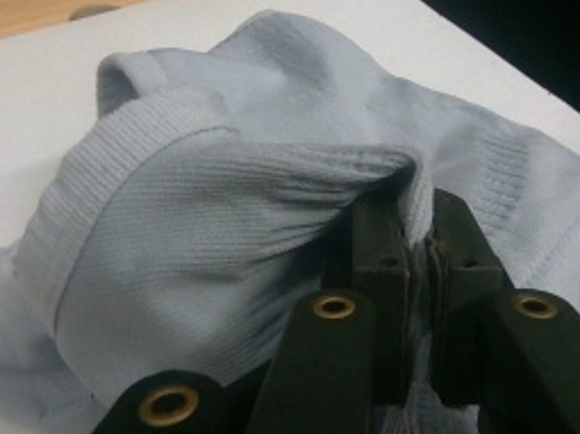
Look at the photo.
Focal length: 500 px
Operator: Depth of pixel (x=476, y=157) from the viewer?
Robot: 15.8cm.
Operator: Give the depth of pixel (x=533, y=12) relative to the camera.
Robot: The depth is 59.8cm.
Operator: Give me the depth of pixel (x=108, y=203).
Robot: I'd estimate 11.2cm.
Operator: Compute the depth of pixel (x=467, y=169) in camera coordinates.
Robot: 15.5cm.
